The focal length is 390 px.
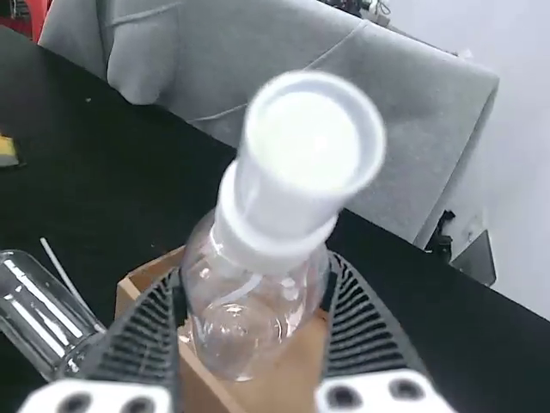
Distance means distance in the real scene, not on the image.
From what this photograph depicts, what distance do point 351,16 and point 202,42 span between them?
0.163 m

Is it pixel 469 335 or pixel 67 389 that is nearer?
pixel 67 389

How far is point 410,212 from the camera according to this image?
52.0 cm

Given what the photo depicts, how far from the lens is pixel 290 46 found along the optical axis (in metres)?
0.406

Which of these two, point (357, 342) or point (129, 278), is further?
point (129, 278)

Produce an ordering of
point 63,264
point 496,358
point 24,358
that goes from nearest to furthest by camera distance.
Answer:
1. point 24,358
2. point 63,264
3. point 496,358

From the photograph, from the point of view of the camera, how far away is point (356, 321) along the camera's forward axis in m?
0.097

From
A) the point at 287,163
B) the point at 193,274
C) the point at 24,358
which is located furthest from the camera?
the point at 24,358

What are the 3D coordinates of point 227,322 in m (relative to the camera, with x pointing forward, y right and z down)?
(0.117, -0.013, 0.036)

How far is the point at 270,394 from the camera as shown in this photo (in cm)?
27.7

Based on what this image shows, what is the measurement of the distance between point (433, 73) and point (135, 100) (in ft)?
1.161

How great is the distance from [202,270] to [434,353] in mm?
313

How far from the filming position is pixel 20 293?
0.243 m

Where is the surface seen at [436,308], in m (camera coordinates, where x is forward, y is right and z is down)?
(0.394, 0.167, 0.107)

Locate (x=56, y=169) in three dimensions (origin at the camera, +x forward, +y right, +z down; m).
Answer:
(0.377, -0.205, -0.031)

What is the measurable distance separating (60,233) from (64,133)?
14.5 cm

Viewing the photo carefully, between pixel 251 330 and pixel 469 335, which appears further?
pixel 469 335

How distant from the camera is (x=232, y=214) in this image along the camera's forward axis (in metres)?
0.085

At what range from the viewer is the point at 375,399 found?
0.073 meters

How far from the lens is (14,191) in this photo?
34.2 cm

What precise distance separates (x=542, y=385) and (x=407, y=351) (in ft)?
1.248

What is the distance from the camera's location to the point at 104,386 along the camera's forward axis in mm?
76
